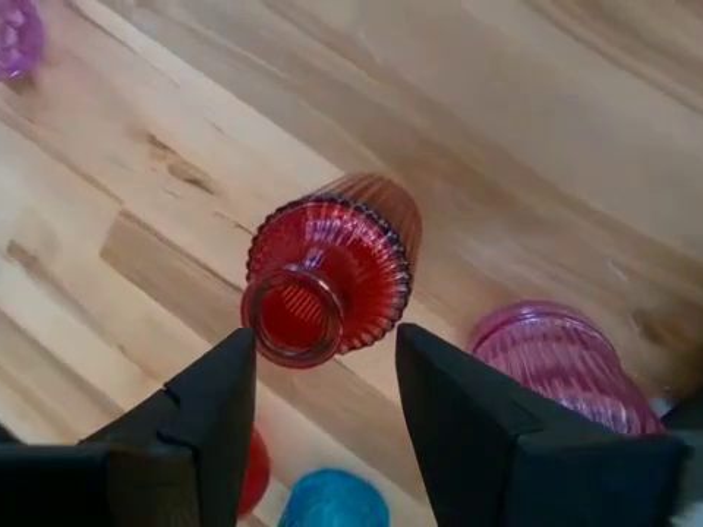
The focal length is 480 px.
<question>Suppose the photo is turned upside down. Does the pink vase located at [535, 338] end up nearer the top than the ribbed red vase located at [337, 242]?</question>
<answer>yes</answer>
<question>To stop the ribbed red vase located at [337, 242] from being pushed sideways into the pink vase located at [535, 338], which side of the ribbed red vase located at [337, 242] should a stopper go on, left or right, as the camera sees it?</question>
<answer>right</answer>
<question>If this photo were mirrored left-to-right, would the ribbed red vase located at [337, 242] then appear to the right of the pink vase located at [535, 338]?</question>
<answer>yes</answer>
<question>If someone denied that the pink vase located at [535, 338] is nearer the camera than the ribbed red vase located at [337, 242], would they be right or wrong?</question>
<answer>right</answer>
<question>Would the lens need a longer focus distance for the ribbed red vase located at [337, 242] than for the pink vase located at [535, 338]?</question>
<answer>no</answer>
